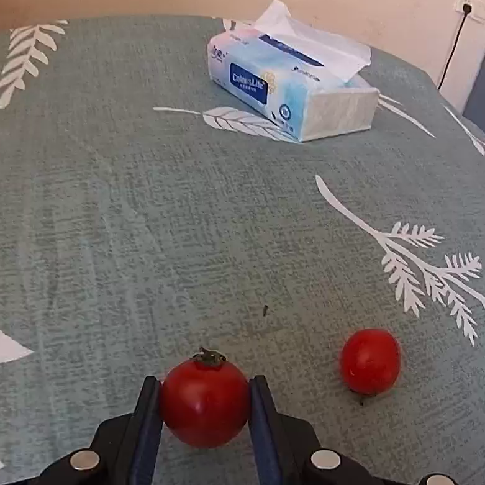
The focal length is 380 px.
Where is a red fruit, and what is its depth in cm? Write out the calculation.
Location: (203, 394)
Opposite edges: (173, 368), (238, 433)
Span in the image = sqrt((238 - 173)^2 + (433 - 368)^2) = 92 px
Physical span ≈ 2.8 cm
Depth = focal length * physical span / span in the image = 380 * 2.8 / 92 = 11.6 cm
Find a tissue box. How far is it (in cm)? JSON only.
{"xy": [269, 74], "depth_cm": 24.2}
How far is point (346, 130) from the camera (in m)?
0.267
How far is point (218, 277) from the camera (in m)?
0.176
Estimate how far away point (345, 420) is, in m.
0.141
